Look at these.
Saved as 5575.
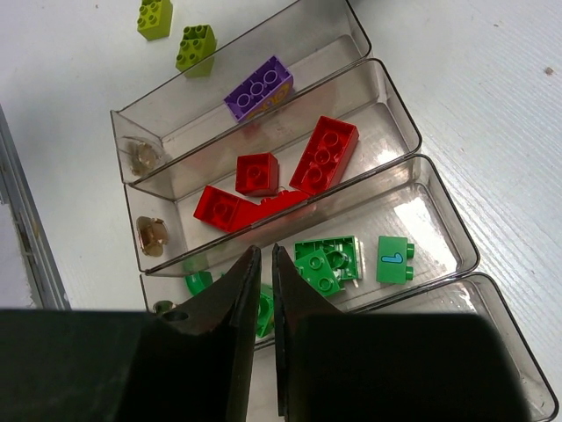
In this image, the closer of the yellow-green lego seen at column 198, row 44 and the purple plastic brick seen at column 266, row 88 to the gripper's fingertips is the purple plastic brick.
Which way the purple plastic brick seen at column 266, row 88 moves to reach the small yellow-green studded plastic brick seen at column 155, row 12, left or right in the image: left.
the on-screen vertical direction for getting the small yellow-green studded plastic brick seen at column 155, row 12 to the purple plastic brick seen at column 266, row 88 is down
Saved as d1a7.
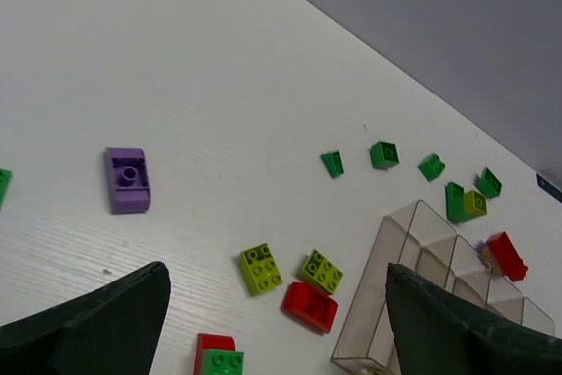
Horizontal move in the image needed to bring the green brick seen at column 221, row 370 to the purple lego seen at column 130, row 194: left.
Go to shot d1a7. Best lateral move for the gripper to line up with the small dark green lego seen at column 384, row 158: right.
